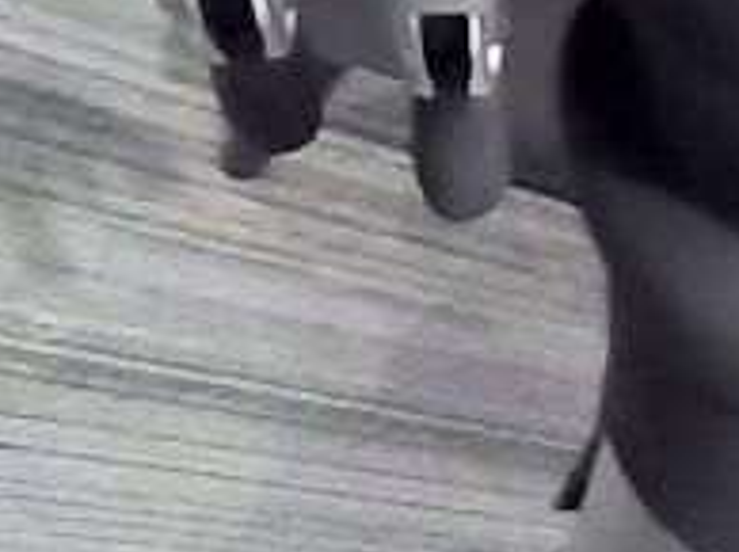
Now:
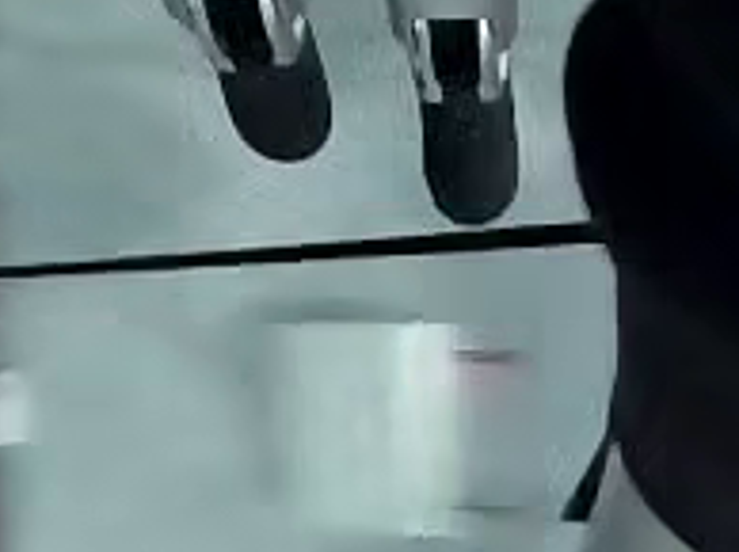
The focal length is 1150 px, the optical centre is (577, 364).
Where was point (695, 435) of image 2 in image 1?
on the gripper
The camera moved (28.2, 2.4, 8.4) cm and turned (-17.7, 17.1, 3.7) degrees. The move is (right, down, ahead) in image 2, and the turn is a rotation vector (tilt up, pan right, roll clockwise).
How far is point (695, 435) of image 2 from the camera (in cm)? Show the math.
In image 1: it moves with the camera, so can't triangulate
Depth ≈ 8.3 cm
